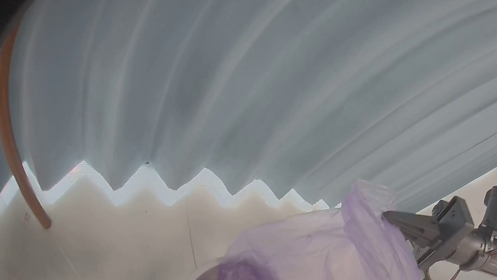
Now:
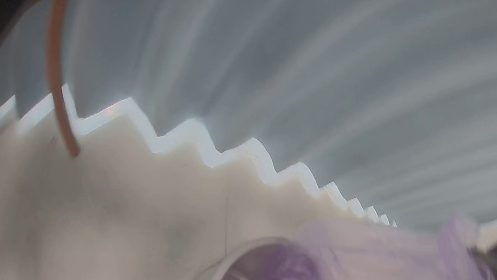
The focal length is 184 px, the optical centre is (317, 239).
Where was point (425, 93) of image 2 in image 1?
[348, 83]
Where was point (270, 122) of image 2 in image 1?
[213, 150]
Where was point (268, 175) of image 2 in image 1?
[225, 199]
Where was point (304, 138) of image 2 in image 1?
[246, 156]
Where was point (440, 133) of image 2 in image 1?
[374, 116]
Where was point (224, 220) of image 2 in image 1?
[192, 252]
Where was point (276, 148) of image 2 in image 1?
[225, 172]
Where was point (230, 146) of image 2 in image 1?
[183, 181]
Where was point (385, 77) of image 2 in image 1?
[301, 80]
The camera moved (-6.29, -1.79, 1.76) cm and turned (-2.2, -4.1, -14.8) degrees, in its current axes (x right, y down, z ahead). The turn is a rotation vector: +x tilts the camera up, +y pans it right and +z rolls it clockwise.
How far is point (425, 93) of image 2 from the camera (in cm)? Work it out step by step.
In image 1: (348, 83)
Lens distortion: too large to triangulate
Depth by eye ~ 35.2 cm
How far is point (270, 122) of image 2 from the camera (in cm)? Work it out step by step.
In image 1: (213, 150)
Lens distortion: too large to triangulate
Depth by eye ~ 45.3 cm
